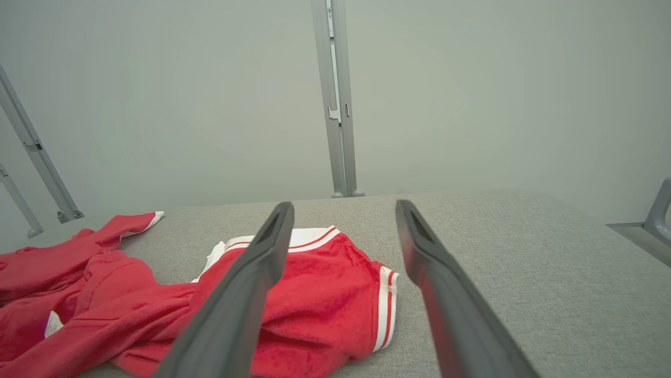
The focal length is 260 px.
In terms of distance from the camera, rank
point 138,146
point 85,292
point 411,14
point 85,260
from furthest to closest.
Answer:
point 138,146 → point 411,14 → point 85,260 → point 85,292

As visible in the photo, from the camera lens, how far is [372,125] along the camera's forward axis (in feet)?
2.420

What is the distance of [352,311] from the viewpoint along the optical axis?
0.221 meters

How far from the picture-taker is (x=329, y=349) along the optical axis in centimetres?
20.1

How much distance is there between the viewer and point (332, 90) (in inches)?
27.65

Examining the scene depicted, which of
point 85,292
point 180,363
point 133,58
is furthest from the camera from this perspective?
point 133,58

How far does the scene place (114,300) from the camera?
0.251 m

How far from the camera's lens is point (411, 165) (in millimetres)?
777

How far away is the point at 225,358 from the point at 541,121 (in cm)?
89.4

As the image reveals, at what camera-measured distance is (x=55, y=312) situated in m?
0.245

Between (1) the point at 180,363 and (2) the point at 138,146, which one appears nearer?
(1) the point at 180,363

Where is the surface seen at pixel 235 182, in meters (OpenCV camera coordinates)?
(-0.326, -0.017, 0.839)

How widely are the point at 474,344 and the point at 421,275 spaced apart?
2.6 centimetres

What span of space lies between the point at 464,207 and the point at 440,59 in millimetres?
427

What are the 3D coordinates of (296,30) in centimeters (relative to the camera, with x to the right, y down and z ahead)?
(-9.7, -39.9, 64.6)

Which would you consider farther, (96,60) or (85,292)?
(96,60)

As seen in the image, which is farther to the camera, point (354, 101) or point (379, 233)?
point (354, 101)

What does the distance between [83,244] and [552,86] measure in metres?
1.028

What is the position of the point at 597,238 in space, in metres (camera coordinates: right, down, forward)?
(0.353, 0.067, 0.334)

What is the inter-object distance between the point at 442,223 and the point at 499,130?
489mm

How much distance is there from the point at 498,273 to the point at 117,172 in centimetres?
109.4

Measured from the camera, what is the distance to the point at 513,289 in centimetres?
26.6

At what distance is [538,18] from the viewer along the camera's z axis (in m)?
0.596
